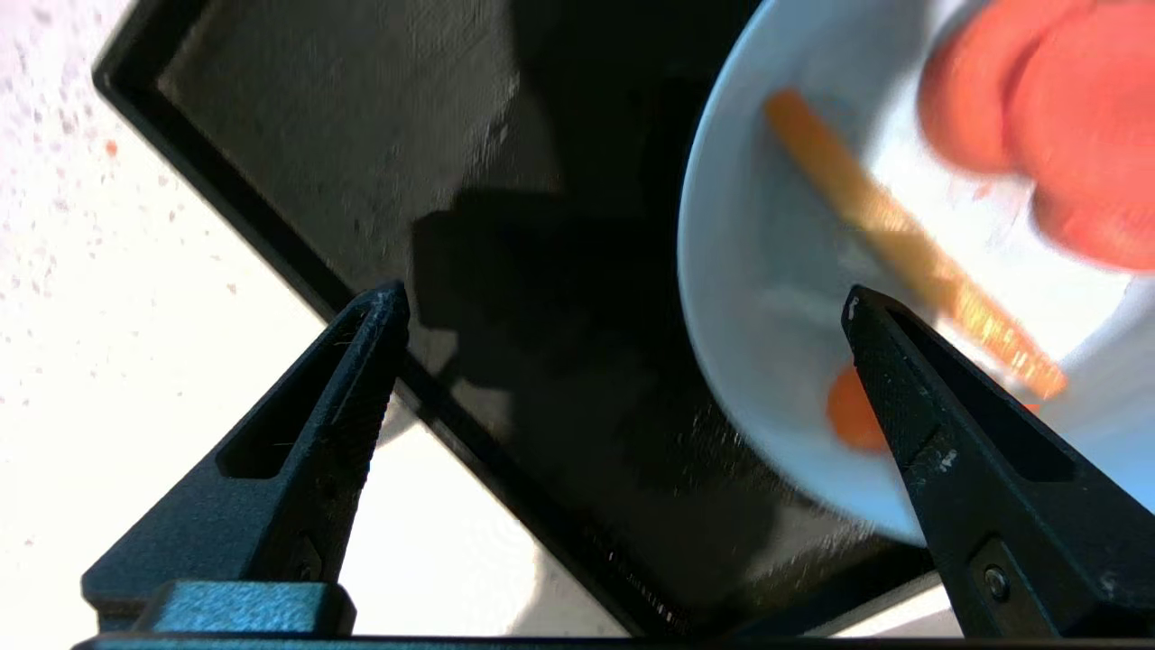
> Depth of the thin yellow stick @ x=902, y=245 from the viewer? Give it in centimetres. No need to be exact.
approx. 14 cm
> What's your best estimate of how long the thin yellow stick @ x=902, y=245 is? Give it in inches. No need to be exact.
approx. 4 in
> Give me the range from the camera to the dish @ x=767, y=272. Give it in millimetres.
approx. 144 mm
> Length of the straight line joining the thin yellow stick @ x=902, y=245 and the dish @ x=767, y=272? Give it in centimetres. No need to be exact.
approx. 3 cm
